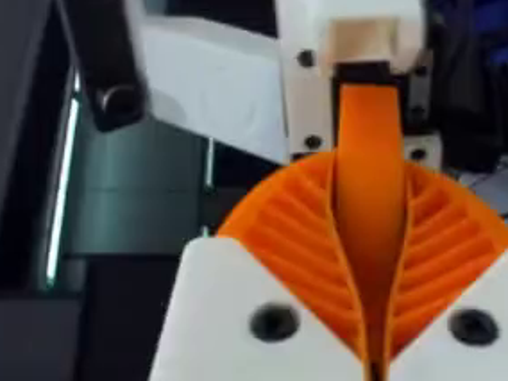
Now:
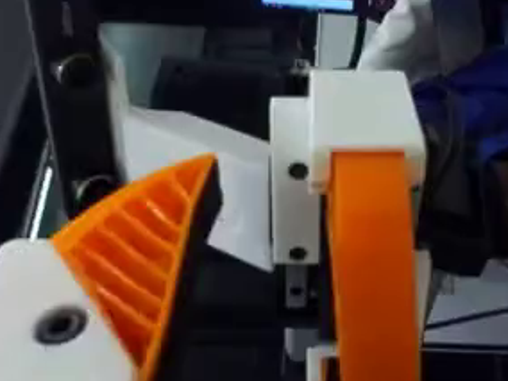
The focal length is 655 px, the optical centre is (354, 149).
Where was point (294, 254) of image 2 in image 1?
[309, 143]
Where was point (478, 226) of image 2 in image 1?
[491, 121]
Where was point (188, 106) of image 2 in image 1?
[203, 11]
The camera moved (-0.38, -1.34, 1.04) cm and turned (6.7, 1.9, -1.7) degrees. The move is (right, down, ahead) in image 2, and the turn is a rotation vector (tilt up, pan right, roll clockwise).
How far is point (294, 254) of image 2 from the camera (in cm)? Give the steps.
Match in image 1: (309, 143)
Lens distortion: small
Without the rotation = (309, 143) rotated by (-6.7, -1.9, 1.7) degrees = (286, 218)
Disparity in y = 218 - 254 = -36 px
Pixels from centre = 218 - 149 = 69 px
Depth = (focal length * move down - pixels from centre * move ahead) / disparity = (655 * (-1.34) - 69 * 1.04) / (-36) = (-877.7 - 71.76) / (-36) = -949.46 / (-36) = 26.4 cm
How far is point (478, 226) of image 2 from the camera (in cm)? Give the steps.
Match in image 1: (491, 121)
Lens distortion: small
Without the rotation = (491, 121) rotated by (-6.7, -1.9, 1.7) degrees = (468, 201)
Disparity in y = 201 - 226 = -25 px
Pixels from centre = 201 - 149 = 52 px
Depth = (focal length * move down - pixels from centre * move ahead) / disparity = (655 * (-1.34) - 52 * 1.04) / (-25) = (-877.7 - 54.08) / (-25) = -931.78 / (-25) = 37.3 cm
